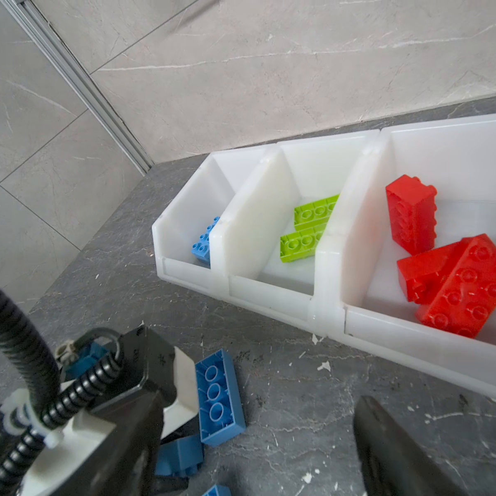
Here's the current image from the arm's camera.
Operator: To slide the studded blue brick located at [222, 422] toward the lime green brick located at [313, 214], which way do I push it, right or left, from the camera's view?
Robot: right
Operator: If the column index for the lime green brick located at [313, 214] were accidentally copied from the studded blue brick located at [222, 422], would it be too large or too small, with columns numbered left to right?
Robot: too small
